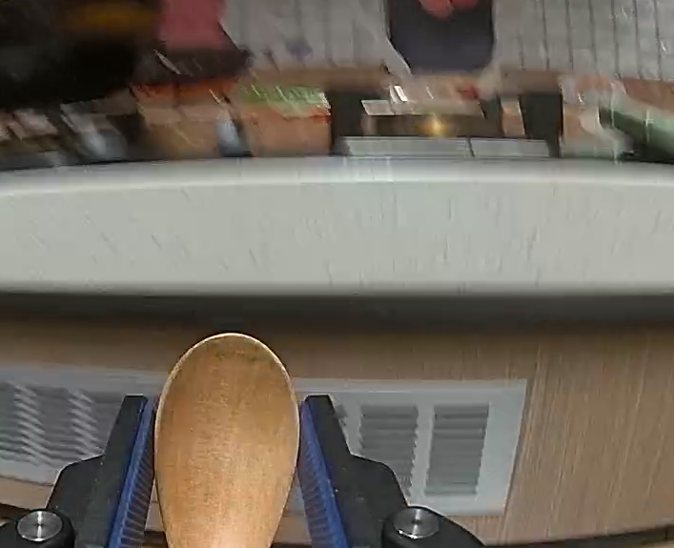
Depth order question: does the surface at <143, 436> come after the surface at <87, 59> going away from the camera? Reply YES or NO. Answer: NO
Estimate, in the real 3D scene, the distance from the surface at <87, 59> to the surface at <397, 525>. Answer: around 51.0 centimeters
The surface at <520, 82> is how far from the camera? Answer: around 79.2 centimeters
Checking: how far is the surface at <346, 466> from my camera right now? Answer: around 10.0 centimeters
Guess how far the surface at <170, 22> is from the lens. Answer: around 77.6 centimeters
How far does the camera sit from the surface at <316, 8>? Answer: around 77.1 centimeters
